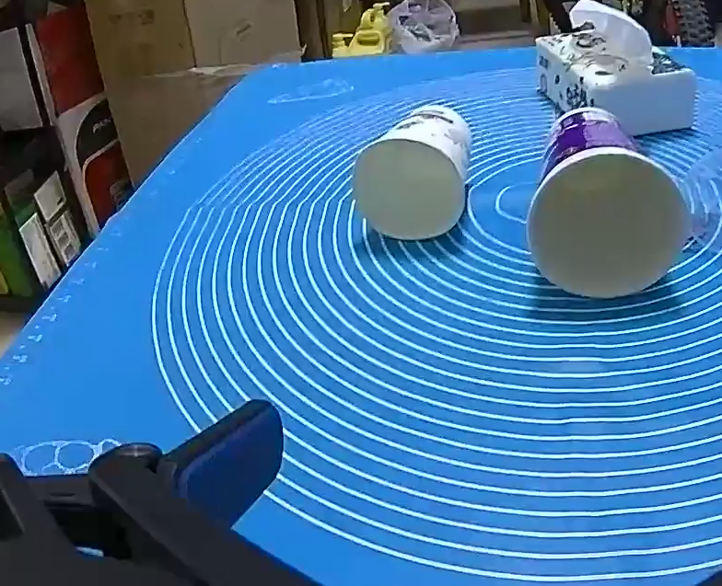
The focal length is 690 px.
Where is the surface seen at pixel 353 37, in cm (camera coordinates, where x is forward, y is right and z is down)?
(164.8, -3.7, -63.4)

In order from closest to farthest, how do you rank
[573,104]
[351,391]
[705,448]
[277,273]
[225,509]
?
[225,509] → [705,448] → [351,391] → [277,273] → [573,104]

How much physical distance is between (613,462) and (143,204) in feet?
1.312

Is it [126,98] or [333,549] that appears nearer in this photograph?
[333,549]

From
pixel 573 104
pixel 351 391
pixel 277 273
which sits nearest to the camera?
pixel 351 391

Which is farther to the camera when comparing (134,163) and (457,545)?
(134,163)

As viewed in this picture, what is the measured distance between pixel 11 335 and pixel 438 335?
1143mm

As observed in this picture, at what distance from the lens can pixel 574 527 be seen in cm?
23.6

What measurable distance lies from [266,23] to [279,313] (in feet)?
3.510

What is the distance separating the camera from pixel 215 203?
49.9 centimetres

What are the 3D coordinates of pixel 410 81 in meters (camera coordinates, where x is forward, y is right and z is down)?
(0.651, 0.044, -0.206)

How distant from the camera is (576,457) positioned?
10.33 inches

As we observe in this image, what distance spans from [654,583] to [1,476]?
0.678 ft

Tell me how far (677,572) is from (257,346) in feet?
0.752

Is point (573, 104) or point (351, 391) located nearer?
point (351, 391)

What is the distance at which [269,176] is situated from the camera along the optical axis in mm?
521

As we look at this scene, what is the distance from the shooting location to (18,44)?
1.082 m

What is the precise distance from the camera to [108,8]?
1105 mm

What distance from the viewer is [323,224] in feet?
1.470

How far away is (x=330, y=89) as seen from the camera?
665 mm

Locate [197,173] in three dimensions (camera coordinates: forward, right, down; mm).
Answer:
(548, -136, -94)

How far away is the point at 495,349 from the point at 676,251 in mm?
103

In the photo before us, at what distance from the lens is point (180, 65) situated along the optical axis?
112.5 centimetres
